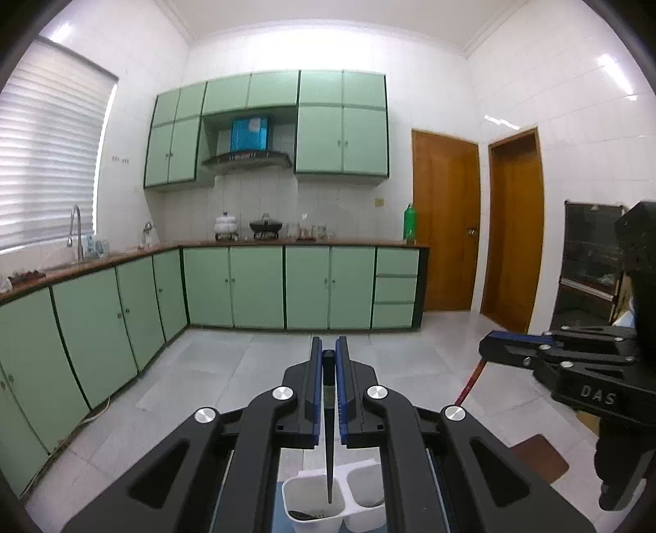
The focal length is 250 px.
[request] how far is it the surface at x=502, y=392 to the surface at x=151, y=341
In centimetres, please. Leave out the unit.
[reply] 235.2
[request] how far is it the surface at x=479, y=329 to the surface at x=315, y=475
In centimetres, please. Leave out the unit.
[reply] 241.6
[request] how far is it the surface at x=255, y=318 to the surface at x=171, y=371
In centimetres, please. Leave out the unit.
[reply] 86.6
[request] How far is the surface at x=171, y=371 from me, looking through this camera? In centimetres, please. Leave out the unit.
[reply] 137.1
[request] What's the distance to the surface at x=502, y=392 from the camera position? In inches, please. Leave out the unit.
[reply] 46.0
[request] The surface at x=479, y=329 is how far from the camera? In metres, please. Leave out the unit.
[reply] 2.119
